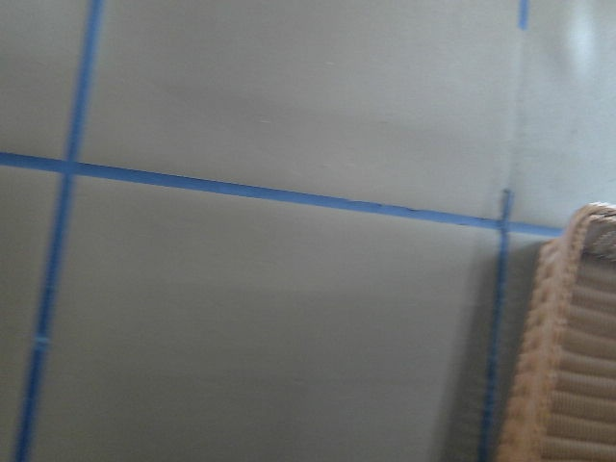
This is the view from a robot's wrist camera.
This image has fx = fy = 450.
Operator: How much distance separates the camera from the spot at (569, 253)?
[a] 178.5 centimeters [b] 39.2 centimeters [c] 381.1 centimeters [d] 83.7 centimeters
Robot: b
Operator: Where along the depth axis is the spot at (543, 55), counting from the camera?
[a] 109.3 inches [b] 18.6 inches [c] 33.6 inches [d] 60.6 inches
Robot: b
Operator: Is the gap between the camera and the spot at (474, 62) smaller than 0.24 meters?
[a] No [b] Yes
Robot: a
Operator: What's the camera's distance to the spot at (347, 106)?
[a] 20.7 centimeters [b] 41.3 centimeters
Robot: b
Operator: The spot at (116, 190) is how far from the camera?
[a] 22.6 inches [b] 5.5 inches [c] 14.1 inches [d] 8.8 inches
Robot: c
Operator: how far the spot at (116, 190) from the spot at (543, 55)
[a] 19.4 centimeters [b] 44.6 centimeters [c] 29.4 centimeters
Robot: b
